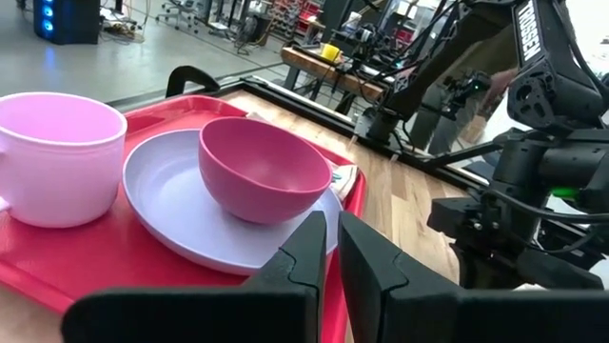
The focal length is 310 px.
Relative to the gripper, is the tray located at (64,263) on the left? Answer yes or no. yes
By how much should the gripper move forward to bring its tips level with the tray located at (64,263)? approximately 10.6 centimetres
wrist camera vertical offset from the gripper's centerline to the tray located at (64,263) 9.3 centimetres down
How much lateral travel brings the tool tip in line with the mug located at (62,129)? 23.3 centimetres left
What is the remaining forward travel for the fingers to reach the mug located at (62,129)? approximately 17.9 centimetres
